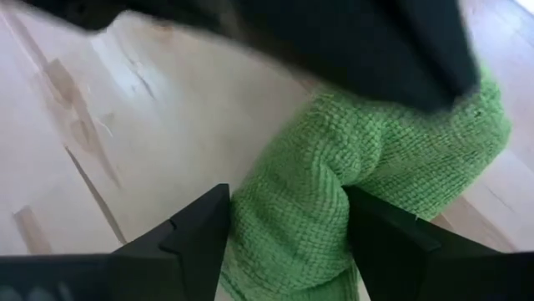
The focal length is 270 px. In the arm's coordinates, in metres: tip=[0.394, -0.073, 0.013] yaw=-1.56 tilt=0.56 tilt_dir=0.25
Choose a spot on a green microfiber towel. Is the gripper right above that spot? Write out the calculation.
Green microfiber towel: at (365, 145)
Spot straight below the gripper: (291, 197)
Offset right in the image ≈ 0.024 m
Offset up in the image ≈ 0.015 m
Image right, in the arm's axes = (cos(yaw), sin(yaw)) = (cos(-1.56), sin(-1.56)) = (0.011, -1.000)
Image up, in the arm's axes = (-sin(yaw), cos(yaw)) = (1.000, 0.011)
Move = offset right × image right + offset up × image up = 0.024 × (0.011, -1.000) + 0.015 × (1.000, 0.011) = (0.015, -0.024) m
Goal = tip + move = (0.394, -0.073) + (0.015, -0.024) = (0.409, -0.097) m
Distance to move = √(0.015² + (-0.024)²) = 0.028 m
Lined up (within 0.02 m)? 0.028 ≥ 0.02, so no
